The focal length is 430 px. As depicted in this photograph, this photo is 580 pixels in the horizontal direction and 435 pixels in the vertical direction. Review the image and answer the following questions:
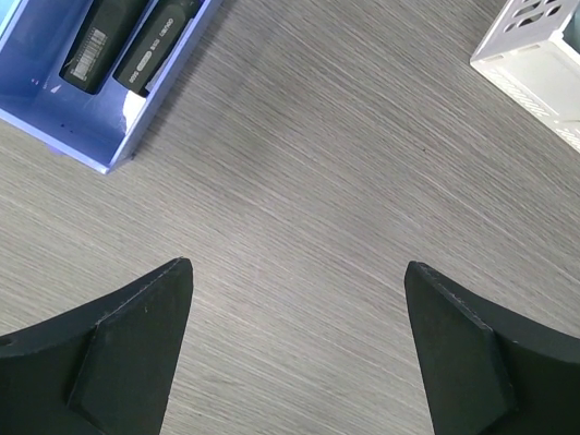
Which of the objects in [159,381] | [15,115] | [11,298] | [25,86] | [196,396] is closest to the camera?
[159,381]

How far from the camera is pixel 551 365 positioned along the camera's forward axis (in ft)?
0.200

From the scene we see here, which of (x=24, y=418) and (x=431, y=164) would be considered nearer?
(x=24, y=418)

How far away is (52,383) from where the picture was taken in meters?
0.069

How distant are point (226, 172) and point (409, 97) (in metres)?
0.150

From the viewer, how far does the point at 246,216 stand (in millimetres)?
323

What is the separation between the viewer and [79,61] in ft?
0.889

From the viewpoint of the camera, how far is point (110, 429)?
0.089 meters

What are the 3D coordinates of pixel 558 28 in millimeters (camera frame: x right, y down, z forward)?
(153, -108, 235)

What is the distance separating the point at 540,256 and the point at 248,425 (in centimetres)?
29.1

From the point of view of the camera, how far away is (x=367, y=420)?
0.374 meters

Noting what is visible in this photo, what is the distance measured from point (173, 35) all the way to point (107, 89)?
5.9 cm

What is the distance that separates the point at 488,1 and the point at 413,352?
0.289 meters

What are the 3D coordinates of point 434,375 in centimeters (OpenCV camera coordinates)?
(4.0, 4.3, 11.5)

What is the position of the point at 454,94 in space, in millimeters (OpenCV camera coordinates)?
(127, -96, 326)

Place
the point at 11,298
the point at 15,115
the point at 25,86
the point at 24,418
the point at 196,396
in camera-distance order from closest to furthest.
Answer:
the point at 24,418 < the point at 15,115 < the point at 25,86 < the point at 11,298 < the point at 196,396

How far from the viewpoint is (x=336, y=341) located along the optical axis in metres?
0.354

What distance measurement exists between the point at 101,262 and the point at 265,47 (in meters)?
0.195

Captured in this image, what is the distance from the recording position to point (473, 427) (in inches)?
3.51

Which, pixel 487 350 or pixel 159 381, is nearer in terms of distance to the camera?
pixel 487 350

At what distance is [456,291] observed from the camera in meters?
0.108

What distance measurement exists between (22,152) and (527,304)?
0.420 meters

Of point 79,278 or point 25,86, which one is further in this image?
point 79,278
